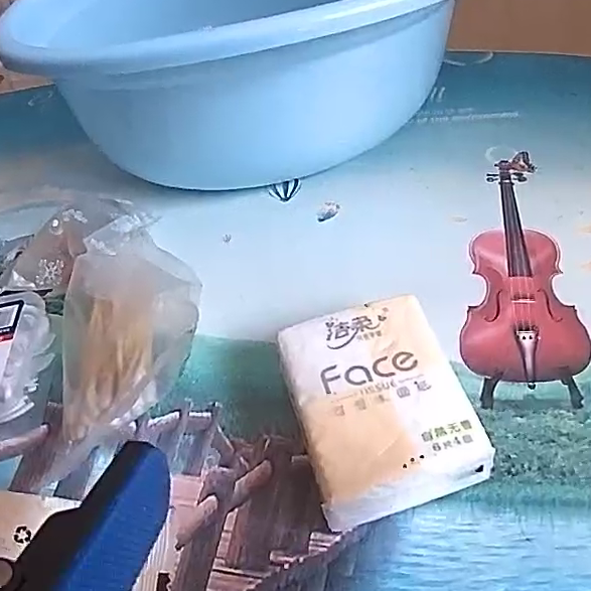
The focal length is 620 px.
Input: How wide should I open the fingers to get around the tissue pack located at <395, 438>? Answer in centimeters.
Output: 5
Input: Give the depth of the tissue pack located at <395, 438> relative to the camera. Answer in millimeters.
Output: 161
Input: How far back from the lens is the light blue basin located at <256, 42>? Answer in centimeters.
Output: 19
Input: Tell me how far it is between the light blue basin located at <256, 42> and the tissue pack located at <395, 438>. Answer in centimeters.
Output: 13
